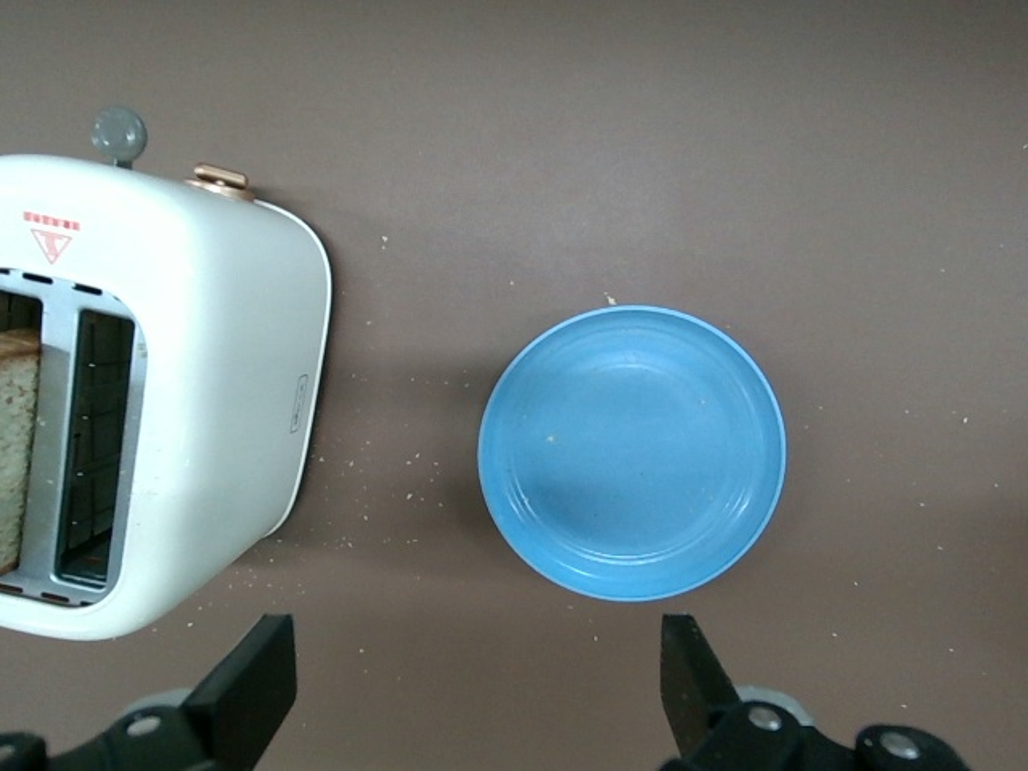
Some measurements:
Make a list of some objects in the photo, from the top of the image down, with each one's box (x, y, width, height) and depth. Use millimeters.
white toaster: [0, 156, 331, 483], 268 mm
blue plate: [479, 305, 306, 296], 424 mm
bread slice: [0, 329, 40, 246], 265 mm

